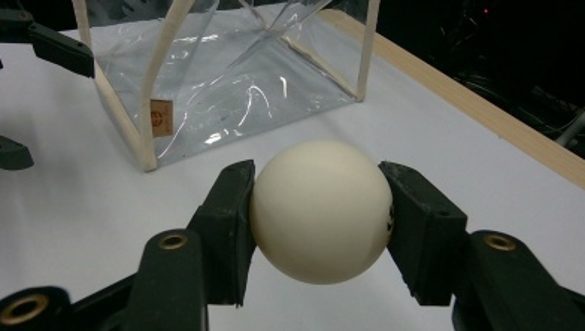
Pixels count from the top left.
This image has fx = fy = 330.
What distance separates the point at <142, 14> from the point at <252, 321>?
(A) 0.22 metres (B) 0.41 metres (C) 0.12 metres
(B) 0.41 metres
Depth to the point at <142, 14>, please.
(A) 0.43 metres (B) 0.30 metres
(A) 0.43 metres
depth check: the point at <252, 321> vs the point at <493, 96>, which is farther
(A) the point at <252, 321> (B) the point at <493, 96>
(B) the point at <493, 96>
